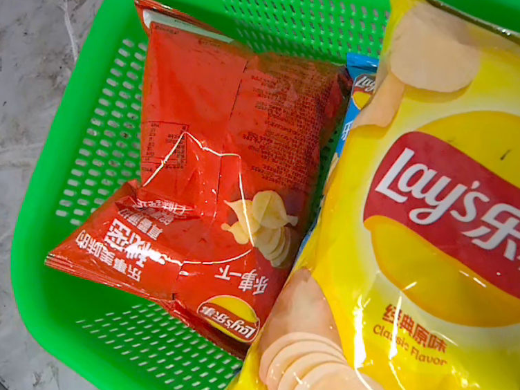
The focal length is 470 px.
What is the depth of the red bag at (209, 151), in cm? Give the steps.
Physical span ≈ 16.5 cm
Edge pixels: (156, 301), (246, 48)
Span in pixels = √((246 − 156)² + (301 − 48)²) = 269 px
Depth = focal length × physical span / span in pixels = 470 × 16.5 / 269 = 28.8 cm
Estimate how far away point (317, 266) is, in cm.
19.4
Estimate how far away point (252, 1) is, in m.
0.318
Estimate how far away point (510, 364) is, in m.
0.156
